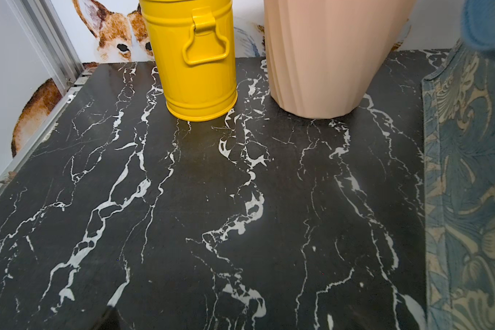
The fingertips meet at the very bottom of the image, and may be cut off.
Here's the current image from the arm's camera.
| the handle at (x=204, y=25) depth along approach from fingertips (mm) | 183 |
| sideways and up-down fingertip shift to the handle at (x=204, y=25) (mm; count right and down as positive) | [-24, -105] |
